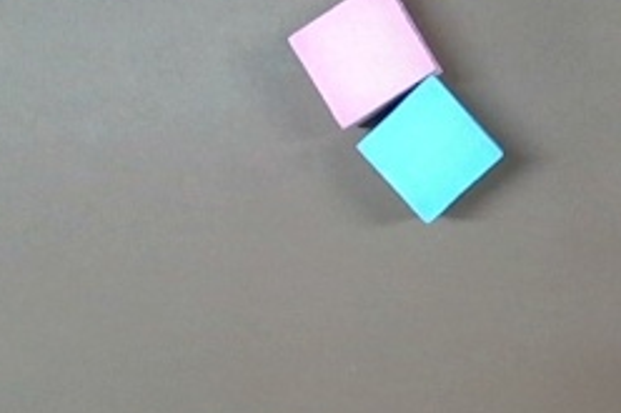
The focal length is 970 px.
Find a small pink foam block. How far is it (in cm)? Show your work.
Location: (364, 56)
Endpoints: (313, 84), (411, 23)
Apparent size = √((411 - 313)² + (84 - 23)²) = 115 px
True size ≈ 6.4 cm
Distance = focal length · true size / apparent size = 970 · 6.4 / 115 = 54.0 cm
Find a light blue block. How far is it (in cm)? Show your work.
Location: (431, 151)
Endpoints: (393, 107), (467, 189)
Apparent size = √((467 - 393)² + (189 - 107)²) = 110 px
True size ≈ 6.2 cm
Distance = focal length · true size / apparent size = 970 · 6.2 / 110 = 54.7 cm
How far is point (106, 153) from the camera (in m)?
0.620
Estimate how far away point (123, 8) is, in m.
0.602
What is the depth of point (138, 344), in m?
0.642
